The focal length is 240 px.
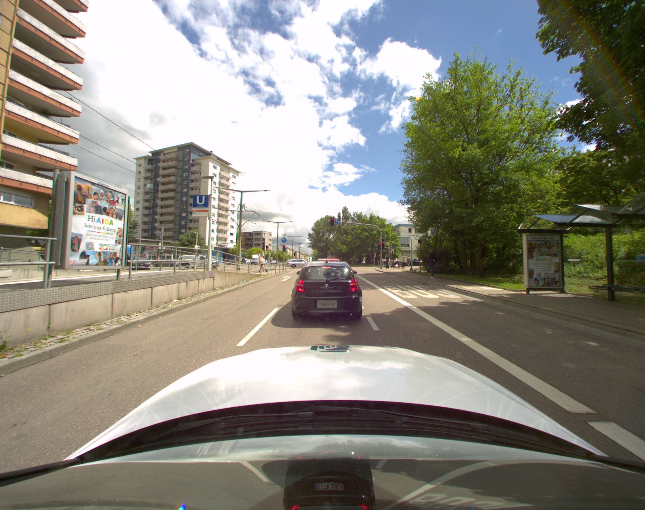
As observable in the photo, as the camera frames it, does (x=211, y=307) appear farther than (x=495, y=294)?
No

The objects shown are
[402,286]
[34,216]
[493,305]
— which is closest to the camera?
[493,305]

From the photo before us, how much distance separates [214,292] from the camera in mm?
9577

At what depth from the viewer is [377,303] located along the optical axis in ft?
25.4

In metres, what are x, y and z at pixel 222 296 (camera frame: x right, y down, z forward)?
(-4.11, 1.66, 9.46)

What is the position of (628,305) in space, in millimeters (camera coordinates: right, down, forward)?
(8317, 1410, 6666)

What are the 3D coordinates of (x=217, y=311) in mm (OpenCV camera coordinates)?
(-3109, 1611, 6821)

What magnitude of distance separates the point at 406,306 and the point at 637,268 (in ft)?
37.9

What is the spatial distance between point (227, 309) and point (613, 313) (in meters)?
9.67

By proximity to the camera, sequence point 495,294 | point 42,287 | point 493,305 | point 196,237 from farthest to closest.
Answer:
point 196,237
point 495,294
point 493,305
point 42,287

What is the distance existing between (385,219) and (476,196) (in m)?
46.6

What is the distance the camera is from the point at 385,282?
14520mm

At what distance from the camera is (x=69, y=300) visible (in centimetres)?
455

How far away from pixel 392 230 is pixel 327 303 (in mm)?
58581

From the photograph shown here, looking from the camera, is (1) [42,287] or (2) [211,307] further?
(2) [211,307]

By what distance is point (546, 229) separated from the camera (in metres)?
9.08

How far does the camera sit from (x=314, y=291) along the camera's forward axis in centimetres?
533

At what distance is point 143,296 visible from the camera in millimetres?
6387

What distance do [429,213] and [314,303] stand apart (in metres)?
11.9

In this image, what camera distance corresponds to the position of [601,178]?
68.5 ft

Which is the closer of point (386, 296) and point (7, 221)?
point (386, 296)

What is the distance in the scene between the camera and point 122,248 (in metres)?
5.74

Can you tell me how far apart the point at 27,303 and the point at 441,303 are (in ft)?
30.7
